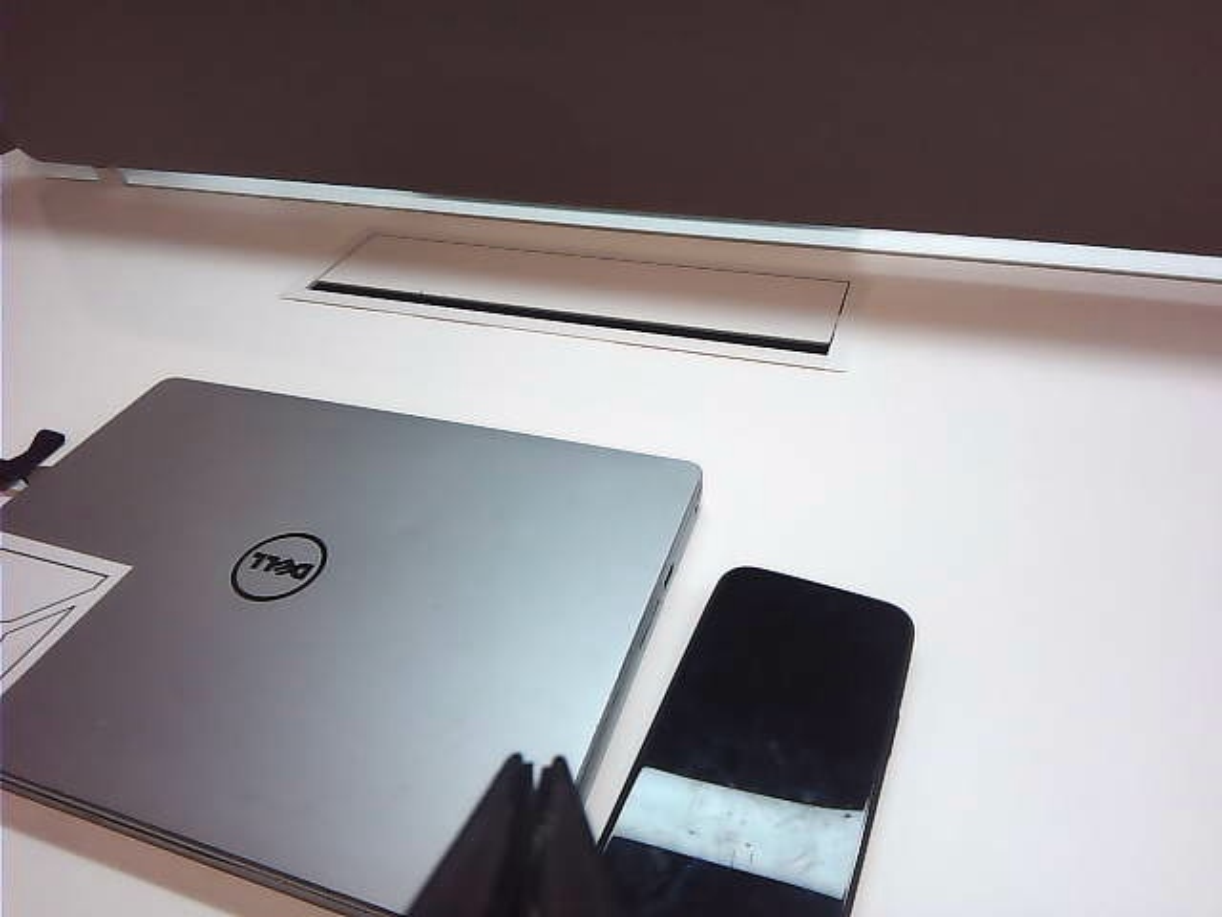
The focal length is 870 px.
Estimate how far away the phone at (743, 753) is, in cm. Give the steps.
Real size ≈ 8.0 cm
Endpoints: (649, 730), (879, 787)
Apparent size = √((879 - 649)² + (787 - 730)²) = 237 px
Distance = focal length · real size / apparent size = 870 · 8.0 / 237 = 29.4 cm
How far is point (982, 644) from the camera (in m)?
0.35
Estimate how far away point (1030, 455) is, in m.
0.43
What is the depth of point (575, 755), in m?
0.30
